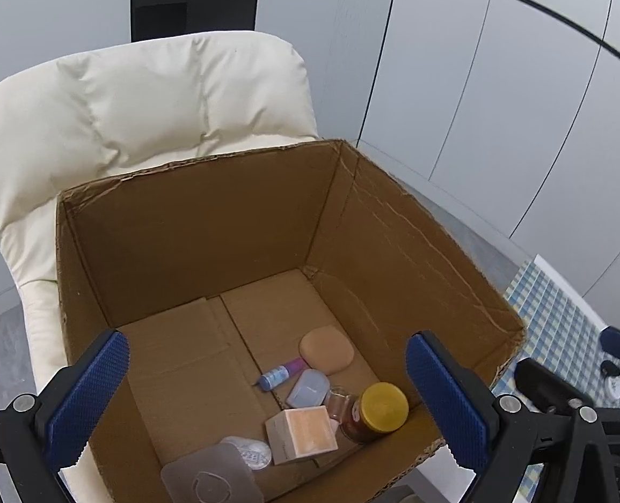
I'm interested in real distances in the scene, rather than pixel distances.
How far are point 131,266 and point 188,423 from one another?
0.589 feet

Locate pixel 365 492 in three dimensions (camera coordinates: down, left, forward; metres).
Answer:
(0.128, -0.034, 0.140)

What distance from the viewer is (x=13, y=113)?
0.749 feet

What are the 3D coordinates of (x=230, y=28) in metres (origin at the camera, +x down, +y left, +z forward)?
(-0.616, 0.200, 0.738)

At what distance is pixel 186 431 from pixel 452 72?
144.4 centimetres

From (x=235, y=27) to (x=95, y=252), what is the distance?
79.5cm

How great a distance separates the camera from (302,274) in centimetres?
48.5

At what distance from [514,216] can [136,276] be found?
142.2 cm

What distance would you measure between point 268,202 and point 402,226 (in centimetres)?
14.4

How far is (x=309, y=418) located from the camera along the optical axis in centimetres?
29.3

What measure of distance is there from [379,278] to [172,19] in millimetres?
752

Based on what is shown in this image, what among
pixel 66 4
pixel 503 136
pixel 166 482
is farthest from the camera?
pixel 503 136

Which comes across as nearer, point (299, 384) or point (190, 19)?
point (299, 384)

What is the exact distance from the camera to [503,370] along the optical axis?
18.8 centimetres

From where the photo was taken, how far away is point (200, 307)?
398 mm

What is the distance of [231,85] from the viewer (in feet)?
1.381

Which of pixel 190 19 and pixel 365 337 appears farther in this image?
pixel 190 19

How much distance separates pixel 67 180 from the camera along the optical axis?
30.2 centimetres

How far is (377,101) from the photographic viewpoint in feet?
4.764

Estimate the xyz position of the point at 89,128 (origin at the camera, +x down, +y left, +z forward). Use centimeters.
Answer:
(-15.2, 26.8, 31.9)

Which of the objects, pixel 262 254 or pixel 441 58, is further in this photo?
pixel 441 58

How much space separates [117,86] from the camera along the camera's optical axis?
1.065 ft

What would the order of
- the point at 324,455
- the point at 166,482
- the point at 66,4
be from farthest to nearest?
1. the point at 66,4
2. the point at 324,455
3. the point at 166,482
